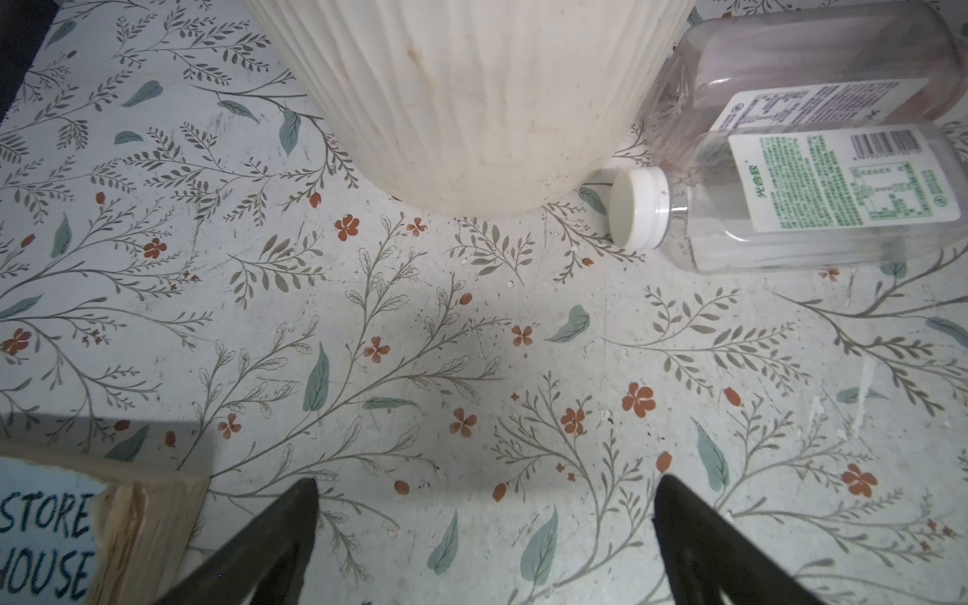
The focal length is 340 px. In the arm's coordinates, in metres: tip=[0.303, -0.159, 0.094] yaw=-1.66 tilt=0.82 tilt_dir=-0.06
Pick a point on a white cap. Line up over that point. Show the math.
White cap: pixel (640, 187)
Going straight down, the gripper lands at: (489, 466)
Error right in the image ≈ 0.076 m
Error up in the image ≈ 0.120 m
Image right, in the arm's axes = (cos(yaw), sin(yaw)) = (cos(-1.66), sin(-1.66)) = (-0.089, -0.996)
Image up, in the arm's axes = (-sin(yaw), cos(yaw)) = (0.996, -0.089)
Move = error right × image right + error up × image up = 0.076 × (-0.089, -0.996) + 0.120 × (0.996, -0.089) = (0.113, -0.086) m
Target = tip + move = (0.303, -0.159) + (0.113, -0.086) = (0.416, -0.245) m
Distance to move = √(0.113² + (-0.086)²) = 0.142 m
Lined up already (within 0.02 m)? 0.142 ≥ 0.02, so no
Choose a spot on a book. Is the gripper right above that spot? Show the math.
Book: pixel (96, 518)
Going straight down, the gripper lands at: (489, 466)
Error right in the image ≈ -0.159 m
Error up in the image ≈ -0.015 m
Image right, in the arm's axes = (cos(yaw), sin(yaw)) = (cos(-1.66), sin(-1.66)) = (-0.089, -0.996)
Image up, in the arm's axes = (-sin(yaw), cos(yaw)) = (0.996, -0.089)
Move = error right × image right + error up × image up = -0.159 × (-0.089, -0.996) + (-0.015) × (0.996, -0.089) = (-0.001, 0.160) m
Target = tip + move = (0.303, -0.159) + (-0.001, 0.160) = (0.302, 0.001) m
Distance to move = √((-0.001)² + 0.160²) = 0.160 m
Lined up (within 0.02 m)? 0.160 ≥ 0.02, so no
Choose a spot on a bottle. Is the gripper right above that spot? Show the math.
Bottle: pixel (822, 198)
Going straight down, the gripper lands at: (489, 466)
Error right in the image ≈ 0.161 m
Error up in the image ≈ 0.113 m
Image right, in the arm's axes = (cos(yaw), sin(yaw)) = (cos(-1.66), sin(-1.66)) = (-0.089, -0.996)
Image up, in the arm's axes = (-sin(yaw), cos(yaw)) = (0.996, -0.089)
Move = error right × image right + error up × image up = 0.161 × (-0.089, -0.996) + 0.113 × (0.996, -0.089) = (0.098, -0.170) m
Target = tip + move = (0.303, -0.159) + (0.098, -0.170) = (0.401, -0.329) m
Distance to move = √(0.098² + (-0.170)²) = 0.196 m
Lined up (within 0.02 m)? 0.196 ≥ 0.02, so no
